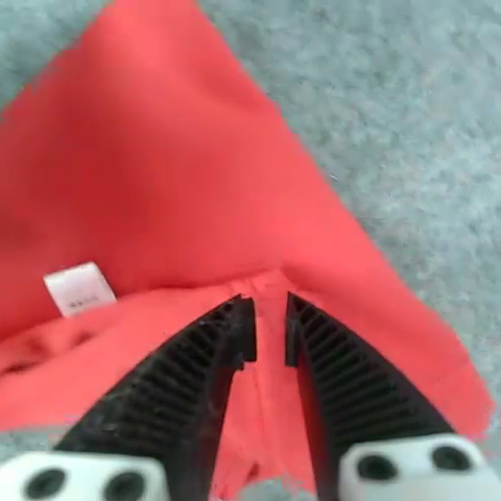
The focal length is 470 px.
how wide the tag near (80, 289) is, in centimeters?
Just about 1.9 cm.

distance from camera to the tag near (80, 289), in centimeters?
The camera is 15.7 cm from the tag near (80, 289).

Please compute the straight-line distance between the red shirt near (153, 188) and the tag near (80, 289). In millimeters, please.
Straight line: 43 mm.

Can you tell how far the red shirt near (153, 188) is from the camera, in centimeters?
The camera is 14.8 cm from the red shirt near (153, 188).

